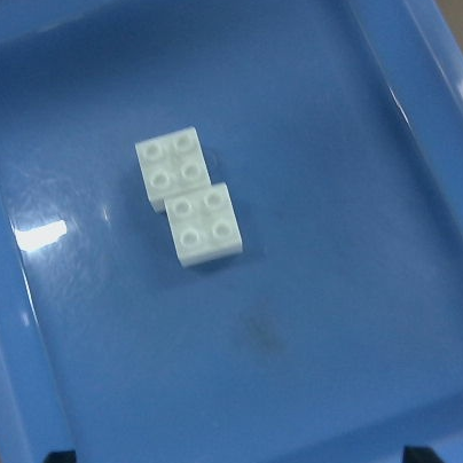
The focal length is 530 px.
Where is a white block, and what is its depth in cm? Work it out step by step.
Location: (201, 217)
Edge pixels: (194, 191), (212, 259)
Size in the image = √((212 - 194)² + (259 - 191)²) = 70 px
True size ≈ 3.5 cm
Distance from the camera = focal length × true size / size in the image = 530 × 3.5 / 70 = 26.5 cm
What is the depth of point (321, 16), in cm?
29.6
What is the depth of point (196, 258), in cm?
26.1
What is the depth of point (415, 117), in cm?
27.3
